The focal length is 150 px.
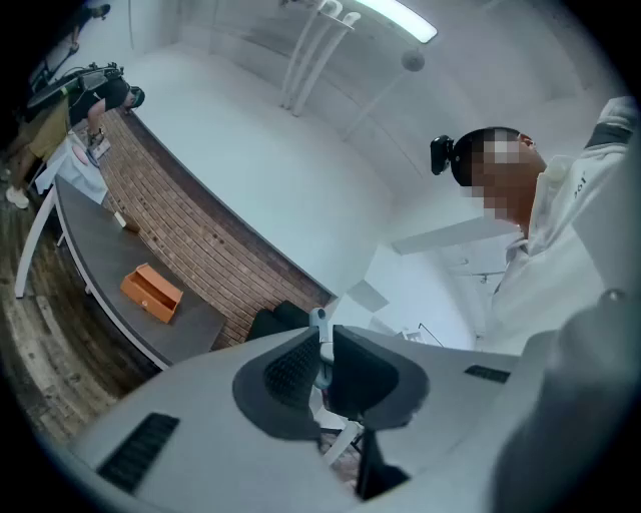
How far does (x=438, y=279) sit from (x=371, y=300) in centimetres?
171.5

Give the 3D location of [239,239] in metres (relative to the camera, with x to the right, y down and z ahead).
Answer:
(-0.671, -0.119, 1.153)

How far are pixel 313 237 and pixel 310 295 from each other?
52.1 cm

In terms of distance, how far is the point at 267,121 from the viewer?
1.27 meters

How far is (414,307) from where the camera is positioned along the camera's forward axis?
1.71 meters

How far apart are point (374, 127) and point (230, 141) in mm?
1560

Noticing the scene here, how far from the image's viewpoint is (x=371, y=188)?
5.761 ft

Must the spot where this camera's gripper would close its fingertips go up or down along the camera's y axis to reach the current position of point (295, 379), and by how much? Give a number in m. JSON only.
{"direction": "down", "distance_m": 0.025}

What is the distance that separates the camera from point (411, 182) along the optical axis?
1.72 meters

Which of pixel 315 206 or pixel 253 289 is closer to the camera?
pixel 253 289

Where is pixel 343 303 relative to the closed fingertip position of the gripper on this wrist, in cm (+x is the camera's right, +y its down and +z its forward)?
(17.7, 36.8, 115.2)

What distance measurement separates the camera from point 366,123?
1.42 meters

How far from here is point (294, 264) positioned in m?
1.22

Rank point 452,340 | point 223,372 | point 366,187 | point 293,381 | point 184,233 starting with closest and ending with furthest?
point 223,372
point 293,381
point 184,233
point 366,187
point 452,340

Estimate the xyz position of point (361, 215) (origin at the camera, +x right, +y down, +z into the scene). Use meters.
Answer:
(0.431, -0.421, 1.594)

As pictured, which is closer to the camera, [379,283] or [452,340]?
[379,283]

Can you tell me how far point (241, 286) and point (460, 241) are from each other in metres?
1.79

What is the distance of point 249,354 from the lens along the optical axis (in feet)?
0.22

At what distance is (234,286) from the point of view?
1.09 metres

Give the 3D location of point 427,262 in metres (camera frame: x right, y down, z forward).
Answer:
(1.608, 0.117, 2.032)

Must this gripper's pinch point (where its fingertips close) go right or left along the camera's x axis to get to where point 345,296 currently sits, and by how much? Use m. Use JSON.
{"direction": "right", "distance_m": 0.197}

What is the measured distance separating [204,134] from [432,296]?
11.239 feet

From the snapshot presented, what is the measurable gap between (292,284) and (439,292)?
2.36m

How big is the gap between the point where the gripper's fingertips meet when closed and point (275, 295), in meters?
1.21

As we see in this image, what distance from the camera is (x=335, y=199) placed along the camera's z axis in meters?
1.47

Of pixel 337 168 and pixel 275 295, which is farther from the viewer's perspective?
pixel 337 168

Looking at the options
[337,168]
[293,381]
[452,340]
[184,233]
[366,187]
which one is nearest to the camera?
[293,381]
